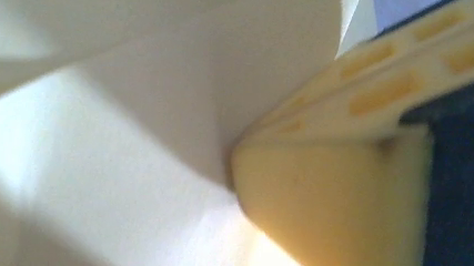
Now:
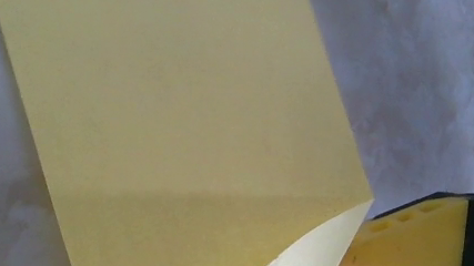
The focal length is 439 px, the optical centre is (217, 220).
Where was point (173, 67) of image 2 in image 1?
out of view
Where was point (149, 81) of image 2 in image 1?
out of view
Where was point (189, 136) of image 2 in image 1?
out of view
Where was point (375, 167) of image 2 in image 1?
out of view
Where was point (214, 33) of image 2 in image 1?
out of view
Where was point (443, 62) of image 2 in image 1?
out of view
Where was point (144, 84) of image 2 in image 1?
out of view
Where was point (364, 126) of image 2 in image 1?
out of view
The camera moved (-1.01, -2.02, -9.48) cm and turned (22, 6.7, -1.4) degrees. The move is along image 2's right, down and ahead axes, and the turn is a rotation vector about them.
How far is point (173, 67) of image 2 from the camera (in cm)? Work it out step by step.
Same point in image 1: out of view, so can't triangulate
Depth ≈ 16.2 cm
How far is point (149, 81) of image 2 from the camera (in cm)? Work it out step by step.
Same point in image 1: out of view, so can't triangulate
Depth ≈ 15.5 cm
